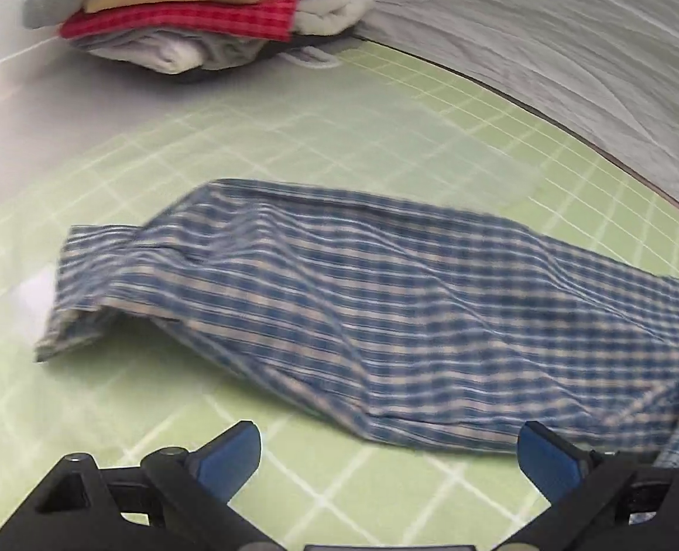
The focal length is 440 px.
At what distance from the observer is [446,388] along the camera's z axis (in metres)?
0.194

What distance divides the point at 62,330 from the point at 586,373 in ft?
0.867

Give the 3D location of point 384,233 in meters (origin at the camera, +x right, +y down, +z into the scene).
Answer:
(0.026, -0.024, 0.250)

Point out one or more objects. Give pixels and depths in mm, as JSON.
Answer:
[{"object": "green grid mat", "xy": [331, 144], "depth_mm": 347}, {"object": "blue-and-white checked shirt", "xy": [401, 331], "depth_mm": 216}]

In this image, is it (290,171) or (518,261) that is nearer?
(518,261)

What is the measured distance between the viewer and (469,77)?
1.625ft

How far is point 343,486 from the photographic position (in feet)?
0.568

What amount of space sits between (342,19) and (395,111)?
0.722 feet

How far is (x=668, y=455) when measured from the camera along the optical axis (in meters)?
0.149

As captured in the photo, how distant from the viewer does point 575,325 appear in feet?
0.687

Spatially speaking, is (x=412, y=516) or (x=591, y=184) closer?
(x=412, y=516)

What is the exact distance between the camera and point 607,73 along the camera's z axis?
1.267 feet

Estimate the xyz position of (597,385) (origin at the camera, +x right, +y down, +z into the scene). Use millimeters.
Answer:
(132, 54, 193)

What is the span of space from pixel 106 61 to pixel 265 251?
47.3 cm

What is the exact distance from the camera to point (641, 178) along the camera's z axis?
15.50 inches

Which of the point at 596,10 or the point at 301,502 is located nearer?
the point at 301,502

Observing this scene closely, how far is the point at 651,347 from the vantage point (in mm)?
193

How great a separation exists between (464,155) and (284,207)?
0.618ft
